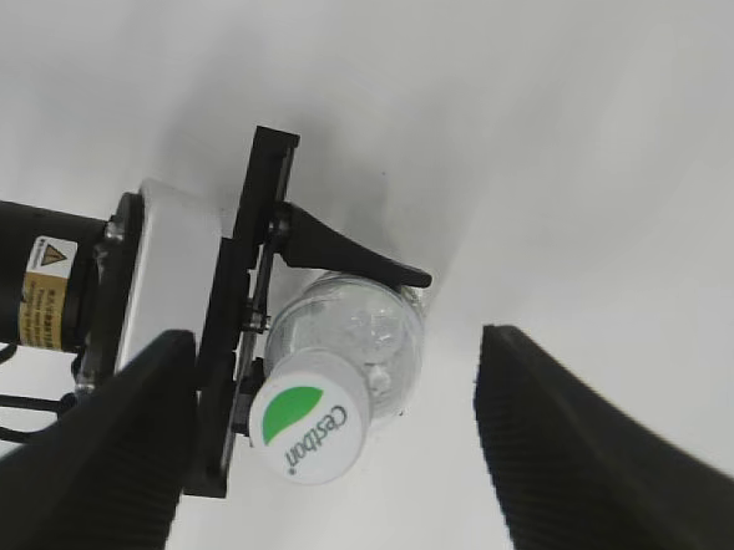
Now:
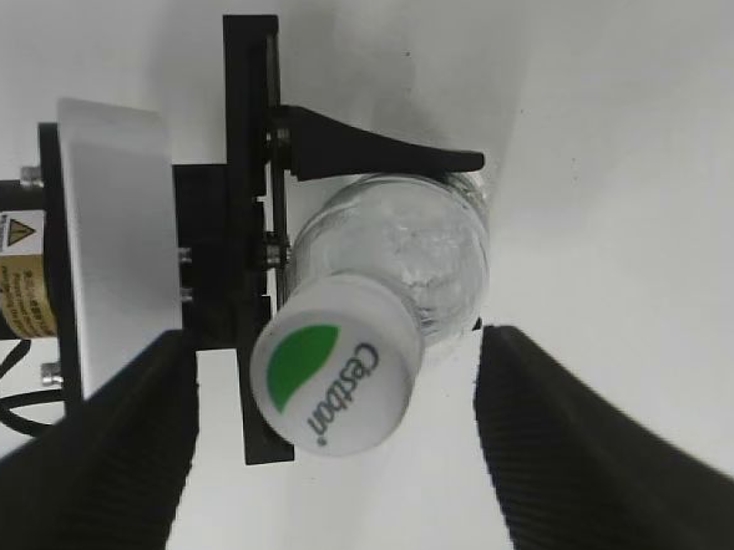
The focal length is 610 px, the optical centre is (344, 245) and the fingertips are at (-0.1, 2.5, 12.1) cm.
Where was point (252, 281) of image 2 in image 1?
[233, 338]
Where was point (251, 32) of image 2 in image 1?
[276, 144]
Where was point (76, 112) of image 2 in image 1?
[161, 193]
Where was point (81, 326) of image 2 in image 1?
[125, 349]
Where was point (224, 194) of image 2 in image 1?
[228, 264]
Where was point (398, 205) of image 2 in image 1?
[362, 304]
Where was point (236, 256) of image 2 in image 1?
[230, 316]
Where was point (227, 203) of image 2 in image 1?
[229, 271]
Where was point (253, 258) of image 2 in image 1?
[240, 320]
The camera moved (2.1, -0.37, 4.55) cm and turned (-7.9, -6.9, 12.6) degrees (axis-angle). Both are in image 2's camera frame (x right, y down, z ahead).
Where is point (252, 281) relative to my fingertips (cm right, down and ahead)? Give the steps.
In image 1: (233, 338)
Lens distortion: small
With the camera's turn undone = (233, 338) rotated by (7.9, 6.9, -12.6) degrees = (321, 266)
Disparity in x = 321 - 252 = 69 px
Pixels from centre = 321 - 344 = -23 px
Depth = (focal length × move right - pixels from centre × move ahead) / disparity = (610 × 2.1 - (-23) × 4.55) / 69 = (1281 - (-104.65)) / 69 = 1385.65 / 69 = 20.1 cm
Right of the camera = (x - centre x) × depth / focal length = (252 - 344) × 20.1 / 610 = -3.0 cm
Down from the camera = (y - centre y) × depth / focal length = (281 - 245) × 20.1 / 610 = 1.2 cm
Offset = (right, down, depth) - fingertips = (-3.0, 1.2, 20.1) - (-0.1, 2.5, 12.1) = (-2.9, -1.3, 8.0) cm
Between the fingers? no
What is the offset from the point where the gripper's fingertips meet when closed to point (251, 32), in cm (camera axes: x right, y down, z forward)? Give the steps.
In image 1: (276, 144)
Lens distortion: small
With the camera's turn undone = (276, 144) rotated by (7.9, 6.9, -12.6) degrees = (318, 67)
Disparity in x = 318 - 251 = 67 px
Pixels from centre = 318 - 344 = -26 px
Depth = (focal length × move right - pixels from centre × move ahead) / disparity = (610 × 2.1 - (-26) × 4.55) / 67 = (1281 - (-118.3)) / 67 = 1399.3 / 67 = 20.9 cm
Right of the camera = (x - centre x) × depth / focal length = (251 - 344) × 20.9 / 610 = -3.2 cm
Down from the camera = (y - centre y) × depth / focal length = (32 - 245) × 20.9 / 610 = -7.3 cm
Offset = (right, down, depth) - fingertips = (-3.2, -7.3, 20.9) - (-0.1, 2.5, 12.1) = (-3.1, -9.8, 8.8) cm
Between the fingers? no
